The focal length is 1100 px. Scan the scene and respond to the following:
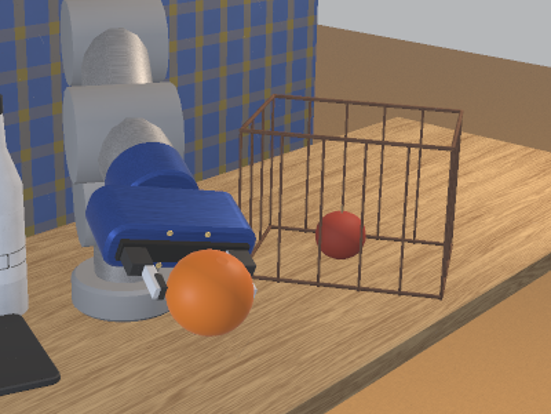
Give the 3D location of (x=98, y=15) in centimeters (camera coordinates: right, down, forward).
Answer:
(-17.9, -19.3, 112.2)

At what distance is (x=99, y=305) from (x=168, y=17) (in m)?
0.718

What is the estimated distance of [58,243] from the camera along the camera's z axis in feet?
4.471

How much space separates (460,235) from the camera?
1.419 metres

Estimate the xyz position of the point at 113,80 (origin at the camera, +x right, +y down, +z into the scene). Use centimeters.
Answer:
(-15.3, -11.9, 105.0)

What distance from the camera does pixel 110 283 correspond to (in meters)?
1.168

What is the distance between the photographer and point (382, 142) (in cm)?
118.2

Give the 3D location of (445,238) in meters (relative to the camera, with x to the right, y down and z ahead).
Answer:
(0.186, 0.034, 1.203)

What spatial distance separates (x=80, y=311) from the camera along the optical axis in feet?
3.857

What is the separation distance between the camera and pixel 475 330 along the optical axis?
2581 millimetres

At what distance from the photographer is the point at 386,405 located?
225.2 cm

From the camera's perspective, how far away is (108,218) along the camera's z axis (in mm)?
890

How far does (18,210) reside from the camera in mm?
1138
